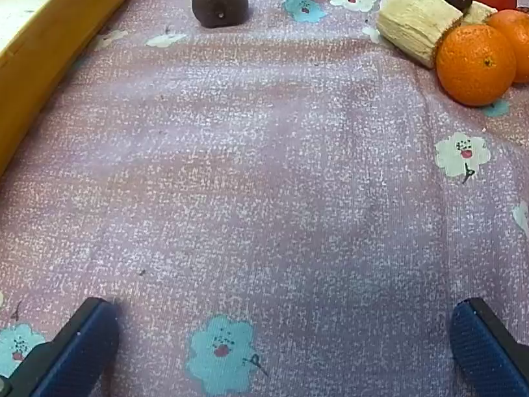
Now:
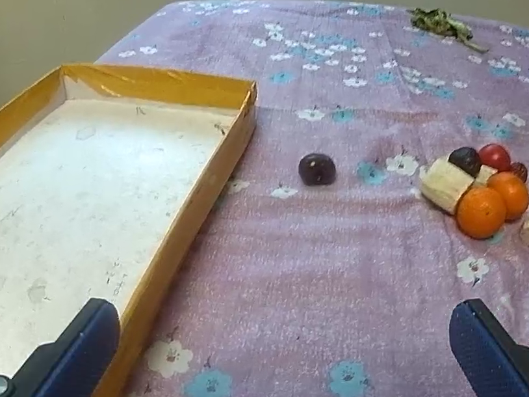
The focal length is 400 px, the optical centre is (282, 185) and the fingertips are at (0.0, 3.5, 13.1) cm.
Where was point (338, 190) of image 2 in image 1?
[249, 30]
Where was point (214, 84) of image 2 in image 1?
out of view
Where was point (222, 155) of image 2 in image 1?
out of view
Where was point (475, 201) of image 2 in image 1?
[466, 43]
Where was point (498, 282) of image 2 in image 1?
[507, 181]
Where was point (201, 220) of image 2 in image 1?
[38, 88]
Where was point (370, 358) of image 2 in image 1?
[265, 314]
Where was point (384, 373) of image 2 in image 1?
[290, 345]
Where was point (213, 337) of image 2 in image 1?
[29, 270]
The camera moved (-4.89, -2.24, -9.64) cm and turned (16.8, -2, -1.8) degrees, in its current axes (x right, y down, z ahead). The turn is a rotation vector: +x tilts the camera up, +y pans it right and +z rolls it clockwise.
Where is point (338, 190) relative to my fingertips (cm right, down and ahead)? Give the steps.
Same point in image 1: (249, 30)
Lens distortion: small
With the camera's turn undone = (249, 30) rotated by (-16.8, 2, 1.8) degrees = (268, 154)
Parallax in x = 268 - 338 = -70 px
Pixels from centre = 268 - 282 = -14 px
Depth = (focal length × move right - pixels from centre × move ahead) / parallax = (400 × (-4.89) - (-14) × (-9.64)) / (-70) = (-1956 - 134.96) / (-70) = -2090.96 / (-70) = 29.9 cm
Right of the camera = (x - centre x) × depth / focal length = (338 - 282) × 29.9 / 400 = 4.2 cm
Down from the camera = (y - centre y) × depth / focal length = (190 - 185) × 29.9 / 400 = 0.4 cm
From the fingertips = (right, down, depth) - fingertips = (4.2, 0.4, 29.9) - (0.0, 3.5, 13.1) = (4.2, -3.1, 16.8) cm
Between the fingers? no
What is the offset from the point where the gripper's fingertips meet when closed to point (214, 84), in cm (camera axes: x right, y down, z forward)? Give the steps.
Same point in image 1: out of view, so can't triangulate
Depth ≈ 35.8 cm
Right of the camera ≈ -6.3 cm
Down from the camera ≈ -9.3 cm
From the fingertips = (right, down, depth) - fingertips = (-6.3, -9.3, 35.8) - (0.0, 3.5, 13.1) = (-6.3, -12.8, 22.7) cm
Between the fingers? no
